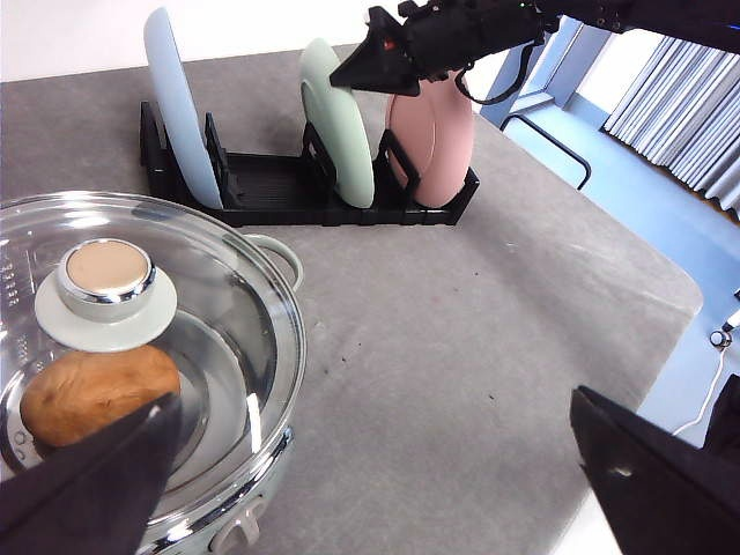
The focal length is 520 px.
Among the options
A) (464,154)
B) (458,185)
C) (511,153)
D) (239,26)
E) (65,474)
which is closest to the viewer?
(65,474)

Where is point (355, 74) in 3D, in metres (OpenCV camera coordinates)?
(-0.029, -0.199, 0.517)

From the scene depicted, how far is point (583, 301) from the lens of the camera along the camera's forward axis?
737 mm

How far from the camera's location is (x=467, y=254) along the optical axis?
719mm

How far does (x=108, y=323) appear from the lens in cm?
28.2

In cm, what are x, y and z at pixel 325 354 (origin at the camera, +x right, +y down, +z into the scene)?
(-6.0, 7.9, 53.0)

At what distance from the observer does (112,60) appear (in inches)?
28.94

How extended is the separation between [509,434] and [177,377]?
333 millimetres

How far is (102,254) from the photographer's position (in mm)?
285

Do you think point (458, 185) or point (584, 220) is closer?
point (458, 185)

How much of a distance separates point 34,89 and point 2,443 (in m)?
0.50

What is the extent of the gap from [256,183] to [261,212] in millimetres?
73

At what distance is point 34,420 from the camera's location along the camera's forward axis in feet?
1.07

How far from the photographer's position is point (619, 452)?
100mm

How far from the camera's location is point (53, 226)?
1.195 feet

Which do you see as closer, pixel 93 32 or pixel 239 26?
pixel 93 32

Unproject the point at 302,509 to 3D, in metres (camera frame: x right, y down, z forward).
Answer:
(-0.066, 0.186, 0.420)

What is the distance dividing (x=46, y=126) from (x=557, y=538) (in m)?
0.70

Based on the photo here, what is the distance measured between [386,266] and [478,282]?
12.7 centimetres

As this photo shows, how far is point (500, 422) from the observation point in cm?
54.3

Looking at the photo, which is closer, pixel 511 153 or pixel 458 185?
pixel 458 185

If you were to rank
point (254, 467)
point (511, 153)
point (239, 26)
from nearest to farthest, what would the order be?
point (254, 467) → point (239, 26) → point (511, 153)

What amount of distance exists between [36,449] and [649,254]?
0.87m
